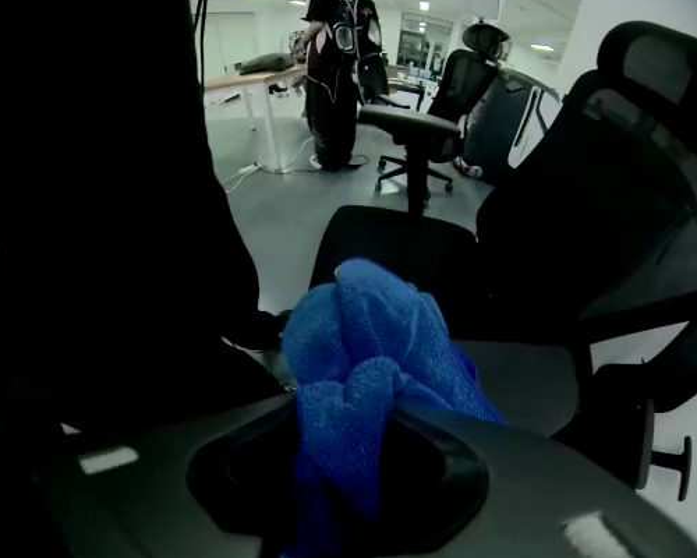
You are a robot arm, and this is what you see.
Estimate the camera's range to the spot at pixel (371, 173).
1.75 m
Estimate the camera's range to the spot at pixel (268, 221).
1.37 m
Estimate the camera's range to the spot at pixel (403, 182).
1.71 m
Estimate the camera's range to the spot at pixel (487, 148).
1.62 m
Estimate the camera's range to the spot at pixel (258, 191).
1.55 m
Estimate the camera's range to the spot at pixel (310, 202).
1.49 m
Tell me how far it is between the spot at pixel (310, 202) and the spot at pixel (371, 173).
0.65 m
